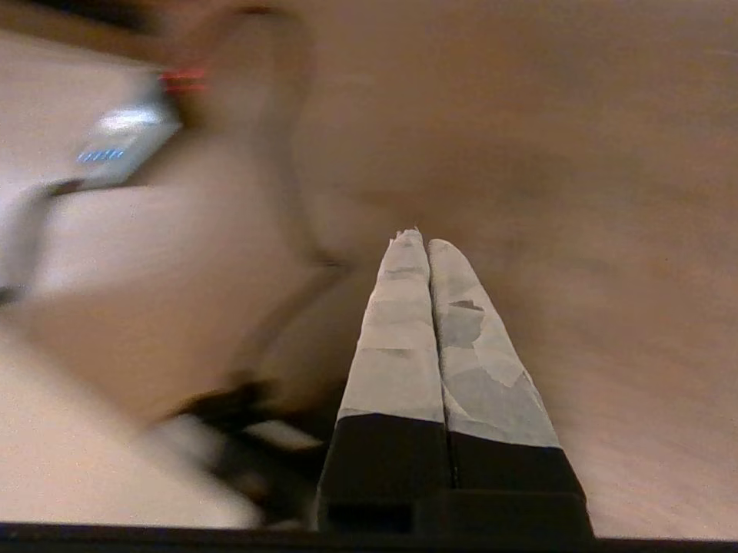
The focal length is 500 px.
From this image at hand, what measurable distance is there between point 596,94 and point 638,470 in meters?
0.41

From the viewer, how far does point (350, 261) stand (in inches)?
27.72

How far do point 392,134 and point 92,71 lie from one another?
0.65 metres

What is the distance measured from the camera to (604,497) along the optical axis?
0.57 metres

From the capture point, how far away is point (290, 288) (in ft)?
2.52

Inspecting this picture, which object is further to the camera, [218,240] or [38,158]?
[38,158]

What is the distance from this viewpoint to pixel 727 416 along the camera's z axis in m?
0.49

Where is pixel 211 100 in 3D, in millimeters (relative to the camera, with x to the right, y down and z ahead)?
(-253, -283, 801)

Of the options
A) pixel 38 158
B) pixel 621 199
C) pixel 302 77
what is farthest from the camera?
pixel 38 158

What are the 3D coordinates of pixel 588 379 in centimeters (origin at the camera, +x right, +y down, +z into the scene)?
(24.9, 11.8, 55.7)

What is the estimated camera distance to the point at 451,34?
58.2 centimetres

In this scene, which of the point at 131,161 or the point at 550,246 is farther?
the point at 131,161

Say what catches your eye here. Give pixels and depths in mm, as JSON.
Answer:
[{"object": "grey power brick", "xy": [126, 135], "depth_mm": 846}, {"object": "wooden floor", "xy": [652, 230], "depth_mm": 501}]

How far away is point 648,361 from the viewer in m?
0.52

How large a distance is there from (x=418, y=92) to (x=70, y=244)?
86.7 cm

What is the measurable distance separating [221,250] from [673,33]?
681 millimetres

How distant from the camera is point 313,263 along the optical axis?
73.9 centimetres

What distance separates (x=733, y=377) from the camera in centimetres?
48.1
